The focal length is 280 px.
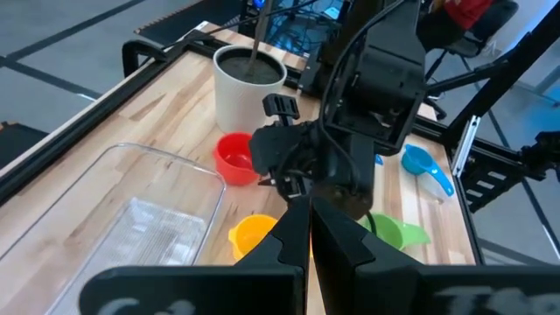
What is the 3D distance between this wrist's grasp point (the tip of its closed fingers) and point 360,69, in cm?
18.3

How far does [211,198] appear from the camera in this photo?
45.8 centimetres

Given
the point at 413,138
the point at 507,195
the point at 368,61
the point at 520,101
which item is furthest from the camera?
the point at 520,101

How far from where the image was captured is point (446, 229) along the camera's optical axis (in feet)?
1.827

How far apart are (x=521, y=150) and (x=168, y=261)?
962mm

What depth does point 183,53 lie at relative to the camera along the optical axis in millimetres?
721

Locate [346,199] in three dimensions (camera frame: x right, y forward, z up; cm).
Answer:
(5.9, 26.1, -3.6)

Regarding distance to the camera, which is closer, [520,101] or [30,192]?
[30,192]

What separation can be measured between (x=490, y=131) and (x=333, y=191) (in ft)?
10.298

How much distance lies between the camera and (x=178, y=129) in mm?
542

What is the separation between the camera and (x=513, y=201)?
2181 mm

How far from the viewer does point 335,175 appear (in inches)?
10.15

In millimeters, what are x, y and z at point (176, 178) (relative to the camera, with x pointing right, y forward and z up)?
(-175, 465, -31)

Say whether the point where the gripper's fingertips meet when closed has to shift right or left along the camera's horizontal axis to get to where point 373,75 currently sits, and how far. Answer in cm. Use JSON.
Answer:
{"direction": "right", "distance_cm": 7.1}

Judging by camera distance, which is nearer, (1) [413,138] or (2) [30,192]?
(2) [30,192]

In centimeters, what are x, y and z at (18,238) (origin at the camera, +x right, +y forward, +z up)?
(-32.5, 34.6, -9.6)

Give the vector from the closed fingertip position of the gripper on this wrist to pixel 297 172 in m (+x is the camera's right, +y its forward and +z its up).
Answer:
(0.007, 0.222, 0.005)

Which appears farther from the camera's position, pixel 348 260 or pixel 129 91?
pixel 129 91

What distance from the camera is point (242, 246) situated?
0.391 m

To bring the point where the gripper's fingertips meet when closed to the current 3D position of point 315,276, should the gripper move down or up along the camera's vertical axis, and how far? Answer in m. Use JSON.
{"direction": "down", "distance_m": 0.152}

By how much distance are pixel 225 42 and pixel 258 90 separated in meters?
0.398

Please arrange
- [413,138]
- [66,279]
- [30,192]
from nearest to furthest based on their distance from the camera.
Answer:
[66,279] → [30,192] → [413,138]

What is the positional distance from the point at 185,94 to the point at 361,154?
47.5 centimetres

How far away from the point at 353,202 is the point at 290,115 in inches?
7.08

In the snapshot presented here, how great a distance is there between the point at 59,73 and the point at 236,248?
2.078m

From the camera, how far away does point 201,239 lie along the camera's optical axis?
40.8 centimetres

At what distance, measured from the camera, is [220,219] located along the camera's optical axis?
1.437ft
